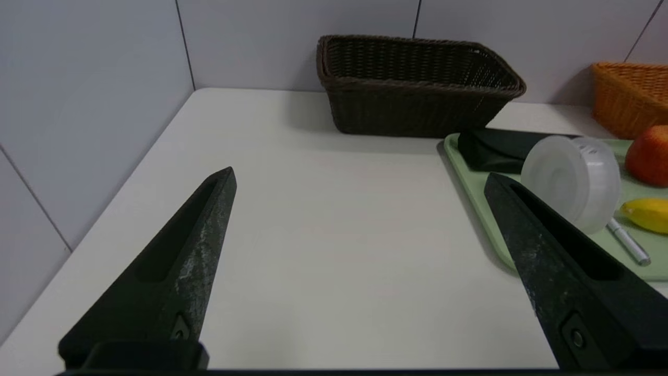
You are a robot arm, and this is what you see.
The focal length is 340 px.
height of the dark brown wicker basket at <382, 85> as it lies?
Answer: Approx. 4.0 in.
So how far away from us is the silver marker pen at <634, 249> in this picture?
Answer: Approx. 14.1 in.
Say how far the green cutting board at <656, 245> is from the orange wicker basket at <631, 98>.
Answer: Approx. 11.1 in.
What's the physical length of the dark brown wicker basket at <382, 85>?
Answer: Approx. 10.7 in.
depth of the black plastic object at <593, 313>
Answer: Approx. 2.8 in.
